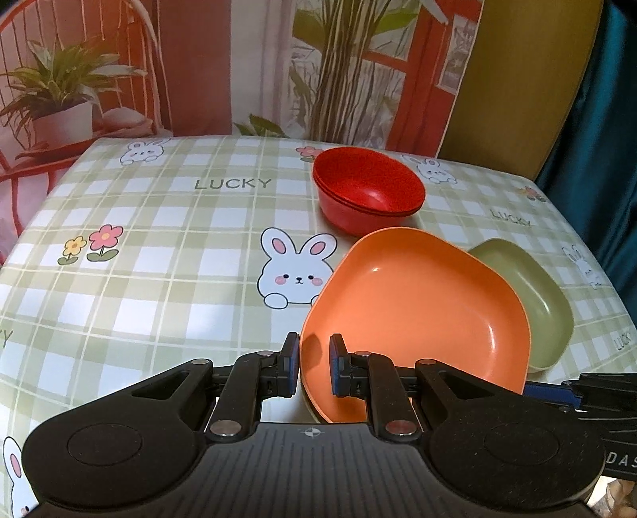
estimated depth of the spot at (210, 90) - 15.1 inches
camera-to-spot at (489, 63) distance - 13.4 inches
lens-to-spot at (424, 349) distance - 7.2 inches
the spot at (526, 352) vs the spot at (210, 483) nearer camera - the spot at (210, 483)
